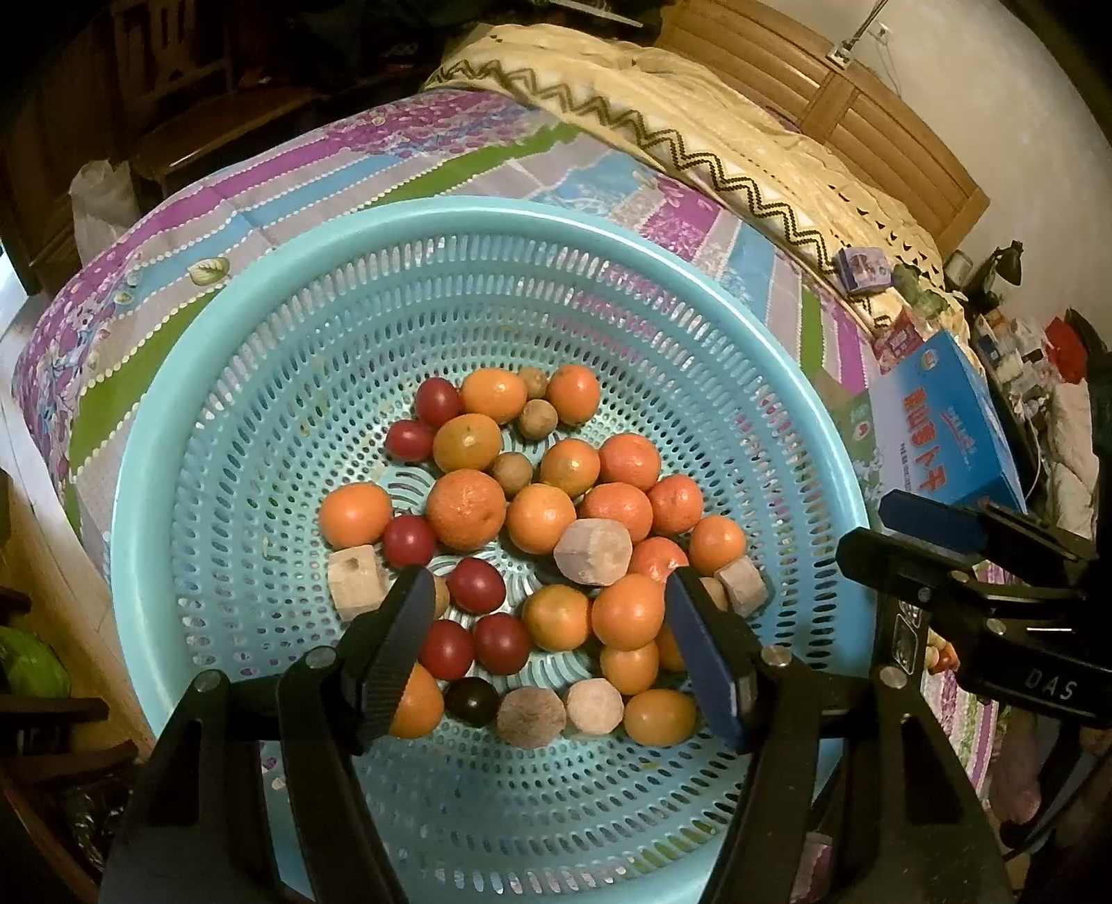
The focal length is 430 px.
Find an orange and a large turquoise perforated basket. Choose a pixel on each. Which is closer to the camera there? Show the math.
Orange: at (465, 506), depth ~ 21.0 cm
Large turquoise perforated basket: at (276, 400), depth ~ 17.6 cm
Comparison: 17.6 < 21.0
Answer: large turquoise perforated basket
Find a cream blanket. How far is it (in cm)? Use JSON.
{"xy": [661, 108], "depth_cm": 55.4}
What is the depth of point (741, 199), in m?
0.56
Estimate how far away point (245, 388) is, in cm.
15.1
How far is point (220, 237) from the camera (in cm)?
25.9
